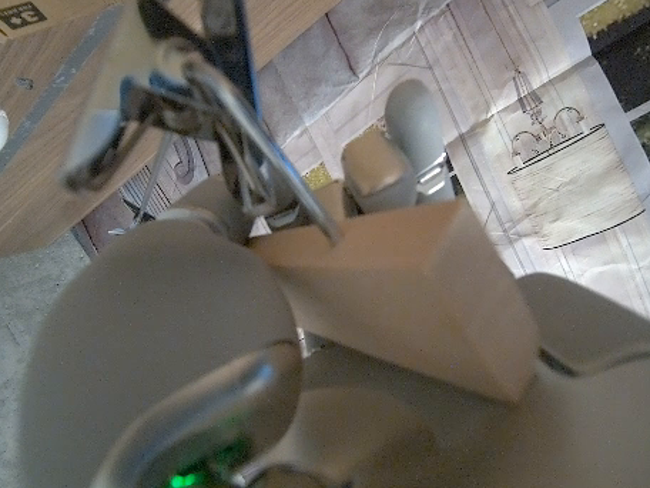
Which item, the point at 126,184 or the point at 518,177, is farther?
the point at 126,184

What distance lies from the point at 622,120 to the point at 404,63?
0.279m

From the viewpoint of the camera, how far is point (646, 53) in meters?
0.352

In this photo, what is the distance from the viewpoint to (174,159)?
27.64 inches

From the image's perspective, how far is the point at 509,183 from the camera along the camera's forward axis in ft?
1.368

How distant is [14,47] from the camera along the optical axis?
0.309 metres

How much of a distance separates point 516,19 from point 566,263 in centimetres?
29.6

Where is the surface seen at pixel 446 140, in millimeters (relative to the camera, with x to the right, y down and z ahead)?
(175, -135, 445)

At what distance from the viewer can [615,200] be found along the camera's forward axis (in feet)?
1.220

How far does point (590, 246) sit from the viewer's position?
38.9 centimetres

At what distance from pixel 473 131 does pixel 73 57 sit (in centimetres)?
47.7

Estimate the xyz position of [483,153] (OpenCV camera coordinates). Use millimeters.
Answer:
(219, -114, 425)

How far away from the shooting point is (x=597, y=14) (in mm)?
365

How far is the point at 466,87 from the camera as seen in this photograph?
0.425 metres

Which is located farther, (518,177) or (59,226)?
(59,226)

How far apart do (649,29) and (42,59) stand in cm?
65.9

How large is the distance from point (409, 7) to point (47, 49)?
1.410 ft

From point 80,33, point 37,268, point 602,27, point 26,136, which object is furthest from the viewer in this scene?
point 37,268

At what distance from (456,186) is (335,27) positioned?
0.295m

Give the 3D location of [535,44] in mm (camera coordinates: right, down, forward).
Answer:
(265, -230, 388)

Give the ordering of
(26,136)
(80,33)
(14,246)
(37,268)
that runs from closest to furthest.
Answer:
1. (80,33)
2. (26,136)
3. (14,246)
4. (37,268)

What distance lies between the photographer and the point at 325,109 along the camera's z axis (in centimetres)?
53.5

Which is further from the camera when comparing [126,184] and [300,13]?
[126,184]
